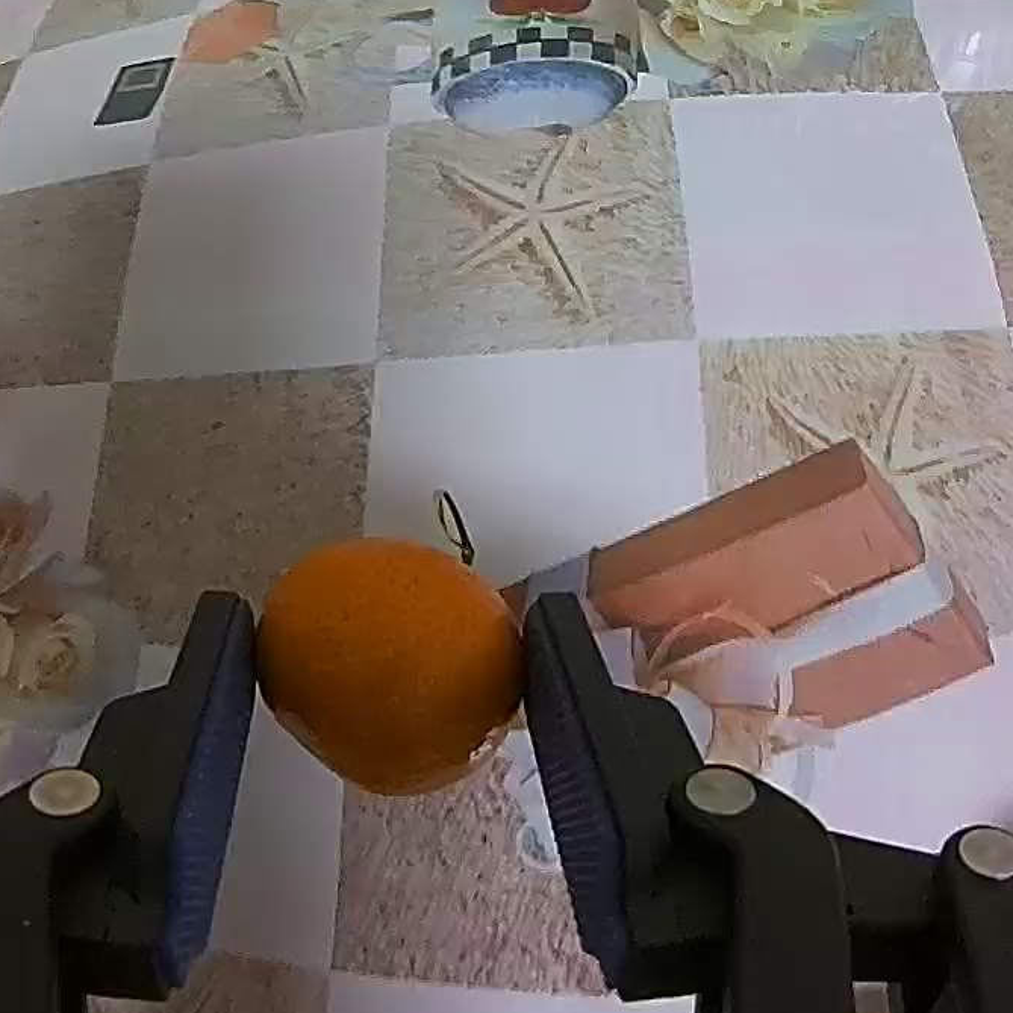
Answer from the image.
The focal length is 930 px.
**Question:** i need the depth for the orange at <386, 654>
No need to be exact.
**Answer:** 11 centimeters

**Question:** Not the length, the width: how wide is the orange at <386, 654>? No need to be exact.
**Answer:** 3 centimeters

